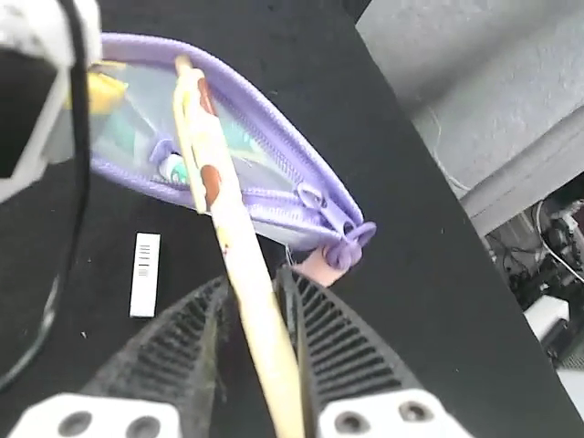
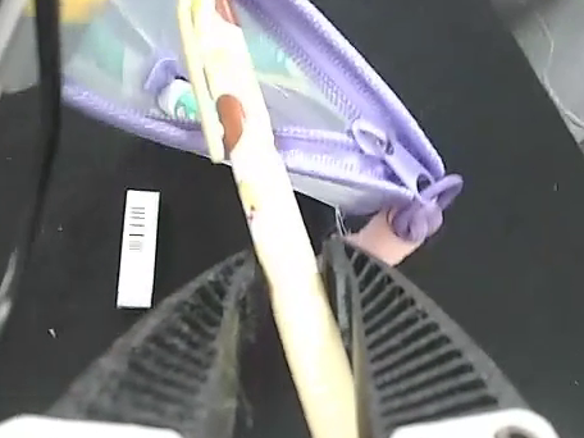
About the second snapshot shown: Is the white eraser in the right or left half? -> Left
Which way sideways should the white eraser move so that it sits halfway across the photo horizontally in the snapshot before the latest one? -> Right
